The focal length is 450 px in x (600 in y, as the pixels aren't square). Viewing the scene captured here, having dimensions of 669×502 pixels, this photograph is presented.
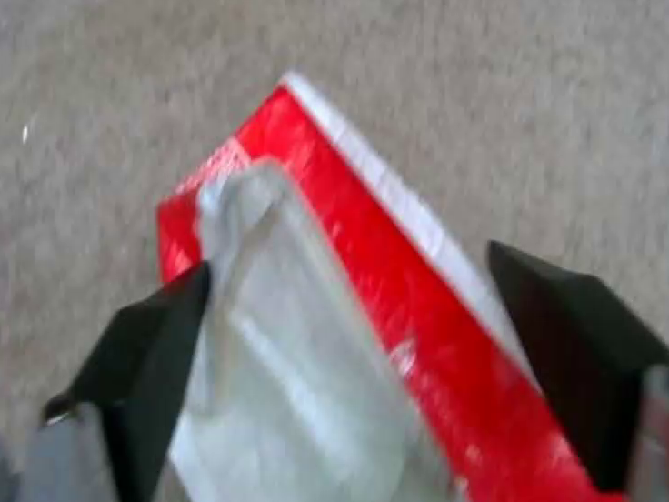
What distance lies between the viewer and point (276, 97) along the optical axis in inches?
6.47

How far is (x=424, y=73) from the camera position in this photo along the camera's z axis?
0.564 ft

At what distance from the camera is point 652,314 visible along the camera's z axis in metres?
0.145

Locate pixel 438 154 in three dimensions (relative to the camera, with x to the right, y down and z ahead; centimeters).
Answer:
(3.7, -2.6, 16.1)

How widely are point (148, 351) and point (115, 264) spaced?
5.5 centimetres

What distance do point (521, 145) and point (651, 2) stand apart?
8.7 centimetres

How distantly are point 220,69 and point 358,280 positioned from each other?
0.080 metres

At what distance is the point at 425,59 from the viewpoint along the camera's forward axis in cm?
17.4

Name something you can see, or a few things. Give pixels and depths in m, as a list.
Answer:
- red-and-white crumpled wrapper (388, 330): 0.155 m

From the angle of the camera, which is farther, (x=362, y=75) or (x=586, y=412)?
(x=362, y=75)

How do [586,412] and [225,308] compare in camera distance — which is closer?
[586,412]

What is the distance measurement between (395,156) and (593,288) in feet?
0.237

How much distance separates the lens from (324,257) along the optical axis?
0.527ft

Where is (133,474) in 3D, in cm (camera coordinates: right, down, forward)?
(-4.0, 3.3, 8.9)

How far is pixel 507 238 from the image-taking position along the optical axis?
152 mm

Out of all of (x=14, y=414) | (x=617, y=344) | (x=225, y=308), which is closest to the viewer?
(x=617, y=344)

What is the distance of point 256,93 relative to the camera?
0.543 feet

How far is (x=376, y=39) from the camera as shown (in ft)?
0.578
